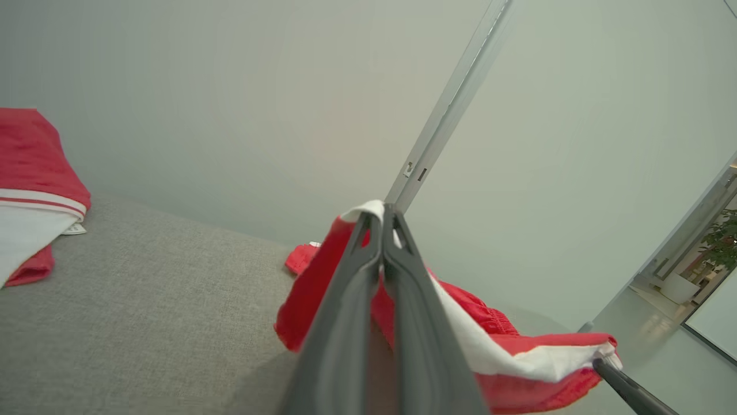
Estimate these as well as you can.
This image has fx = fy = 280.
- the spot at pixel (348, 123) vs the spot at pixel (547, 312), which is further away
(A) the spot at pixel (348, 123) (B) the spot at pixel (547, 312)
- (B) the spot at pixel (547, 312)
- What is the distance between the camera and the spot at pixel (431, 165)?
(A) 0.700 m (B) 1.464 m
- (A) 0.700 m
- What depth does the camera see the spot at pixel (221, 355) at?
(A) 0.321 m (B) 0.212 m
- (B) 0.212 m
